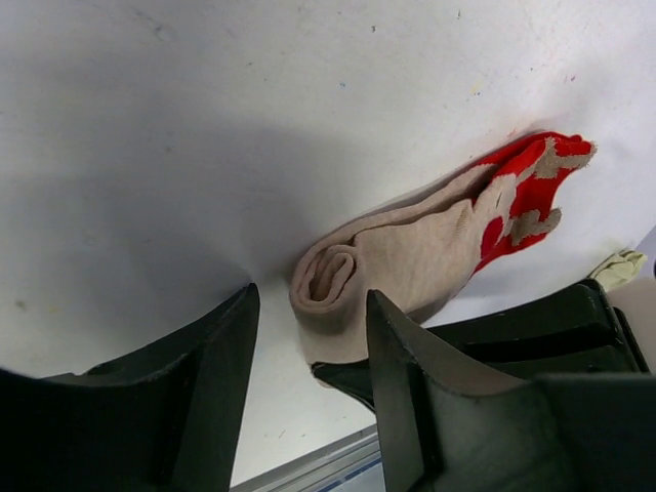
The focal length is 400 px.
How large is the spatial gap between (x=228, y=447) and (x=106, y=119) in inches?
3.45

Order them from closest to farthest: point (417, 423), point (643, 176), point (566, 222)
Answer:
point (417, 423) → point (566, 222) → point (643, 176)

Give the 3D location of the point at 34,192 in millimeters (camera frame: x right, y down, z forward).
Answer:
(-66, -13, 90)

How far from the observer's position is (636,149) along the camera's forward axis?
305mm

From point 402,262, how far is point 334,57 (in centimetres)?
8.9

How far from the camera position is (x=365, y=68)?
0.121 metres

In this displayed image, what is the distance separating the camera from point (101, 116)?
0.290ft

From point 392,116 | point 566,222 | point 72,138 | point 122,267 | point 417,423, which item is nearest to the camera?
point 417,423

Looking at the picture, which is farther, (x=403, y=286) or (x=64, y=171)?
(x=403, y=286)

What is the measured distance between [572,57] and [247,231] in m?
0.168

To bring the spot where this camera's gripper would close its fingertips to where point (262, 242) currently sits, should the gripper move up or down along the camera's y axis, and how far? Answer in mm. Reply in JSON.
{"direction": "up", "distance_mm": 20}

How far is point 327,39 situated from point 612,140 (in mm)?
251

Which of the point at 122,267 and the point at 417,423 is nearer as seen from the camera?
the point at 417,423

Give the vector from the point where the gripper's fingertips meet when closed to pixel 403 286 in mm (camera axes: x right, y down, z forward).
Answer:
(40, -1, 28)

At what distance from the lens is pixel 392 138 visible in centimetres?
14.6

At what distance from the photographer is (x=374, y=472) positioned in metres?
0.425

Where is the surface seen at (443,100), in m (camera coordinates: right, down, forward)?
(0.044, -0.055, 0.149)

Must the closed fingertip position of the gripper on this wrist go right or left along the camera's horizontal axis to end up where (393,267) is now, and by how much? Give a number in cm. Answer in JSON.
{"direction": "right", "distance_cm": 3.4}

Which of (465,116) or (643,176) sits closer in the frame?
(465,116)

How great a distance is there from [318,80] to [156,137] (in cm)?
4.8

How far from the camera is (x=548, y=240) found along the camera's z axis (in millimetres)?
314

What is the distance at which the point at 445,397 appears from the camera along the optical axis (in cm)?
5.0

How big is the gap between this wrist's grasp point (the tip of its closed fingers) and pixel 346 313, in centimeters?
2.0

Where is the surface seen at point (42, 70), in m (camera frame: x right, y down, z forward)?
(-0.056, -0.035, 0.078)

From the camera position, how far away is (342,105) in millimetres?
124

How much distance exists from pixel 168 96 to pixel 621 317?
191 mm

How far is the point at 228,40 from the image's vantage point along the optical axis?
9.4 cm
